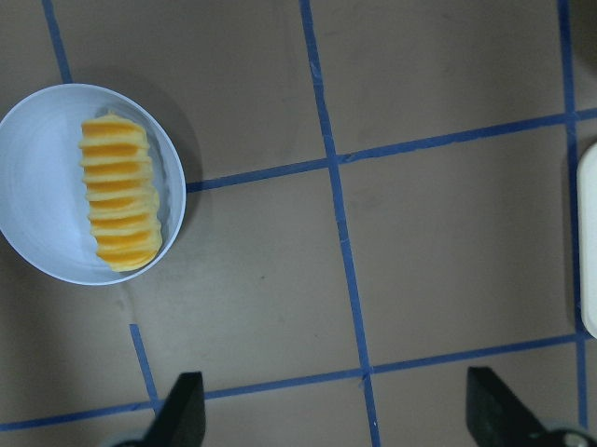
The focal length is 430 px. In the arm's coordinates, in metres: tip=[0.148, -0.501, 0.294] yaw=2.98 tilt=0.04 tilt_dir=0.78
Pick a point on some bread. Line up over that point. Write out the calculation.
Bread: at (123, 197)
Spot straight below the gripper: (319, 237)
Gap right in the picture: about -0.185 m
Gap up in the picture: about 0.048 m
Picture right, in the arm's axes = (cos(yaw), sin(yaw)) = (cos(2.98), sin(2.98)) = (-0.987, 0.161)
Picture up, in the arm's axes = (-sin(yaw), cos(yaw)) = (-0.161, -0.987)
Move = gap right * picture right + gap up * picture up = -0.185 * (-0.987, 0.161) + 0.048 * (-0.161, -0.987) = (0.175, -0.077) m
Goal = tip + move = (0.148, -0.501) + (0.175, -0.077) = (0.323, -0.578) m
Length of the move = sqrt(0.175^2 + (-0.077)^2) = 0.191 m
Lined up before moving (within 0.02 m)? 0.191 >= 0.02, so no
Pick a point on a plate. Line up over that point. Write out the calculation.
Plate: at (44, 209)
Spot straight below the gripper: (319, 237)
Gap right in the picture: about -0.287 m
Gap up in the picture: about 0.035 m
Picture right, in the arm's axes = (cos(yaw), sin(yaw)) = (cos(2.98), sin(2.98)) = (-0.987, 0.161)
Picture up, in the arm's axes = (-sin(yaw), cos(yaw)) = (-0.161, -0.987)
Move = gap right * picture right + gap up * picture up = -0.287 * (-0.987, 0.161) + 0.035 * (-0.161, -0.987) = (0.278, -0.081) m
Goal = tip + move = (0.148, -0.501) + (0.278, -0.081) = (0.426, -0.582) m
Length of the move = sqrt(0.278^2 + (-0.081)^2) = 0.290 m
Lined up before moving (within 0.02 m)? 0.290 >= 0.02, so no
